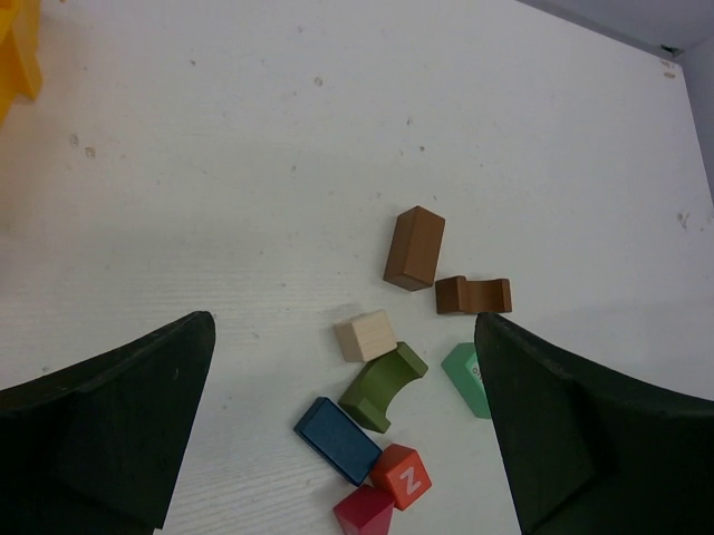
Is the brown arch block near (460, 295) too wide for the jaws at an opening of 0.01 m? Answer yes or no.
Yes.
Would the tan cube near (365, 337) turn out too wide for fingers spreading to 0.08 m? Answer yes or no.
No.
From the tan cube near (365, 337) to the brown arch block near (460, 295): what is the 3D move in camera-relative left/right, up/down and forward/back?
0.078 m to the right, 0.026 m up, 0.050 m forward.
